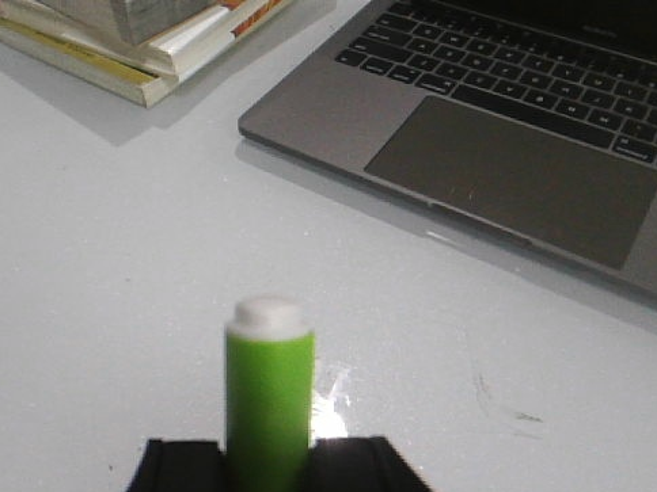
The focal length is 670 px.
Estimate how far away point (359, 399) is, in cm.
28.5
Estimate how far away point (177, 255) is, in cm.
33.9
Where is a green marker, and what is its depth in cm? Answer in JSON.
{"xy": [270, 344], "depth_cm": 9.9}
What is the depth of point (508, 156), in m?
0.371
